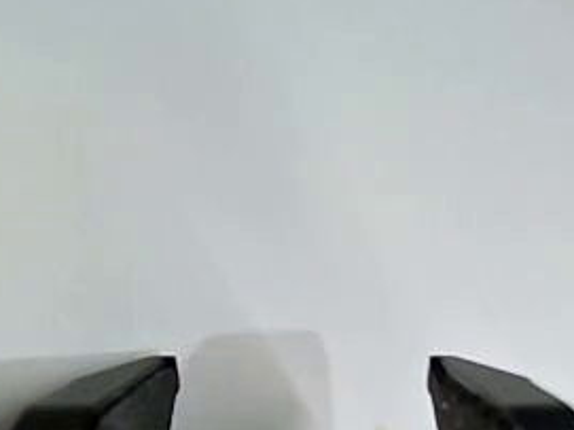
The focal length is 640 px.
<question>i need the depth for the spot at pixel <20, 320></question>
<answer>The depth is 9.7 cm.</answer>
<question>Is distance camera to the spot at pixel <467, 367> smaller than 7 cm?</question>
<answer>No.</answer>
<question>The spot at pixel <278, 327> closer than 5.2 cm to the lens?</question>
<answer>No.</answer>
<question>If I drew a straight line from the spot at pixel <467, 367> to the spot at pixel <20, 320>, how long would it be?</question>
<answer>About 6.9 cm, straight-line.</answer>
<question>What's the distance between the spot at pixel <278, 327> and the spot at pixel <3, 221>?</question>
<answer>Estimated: 4.8 cm.</answer>
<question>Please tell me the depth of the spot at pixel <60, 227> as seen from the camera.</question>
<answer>The spot at pixel <60, 227> sits about 10.7 cm away.</answer>
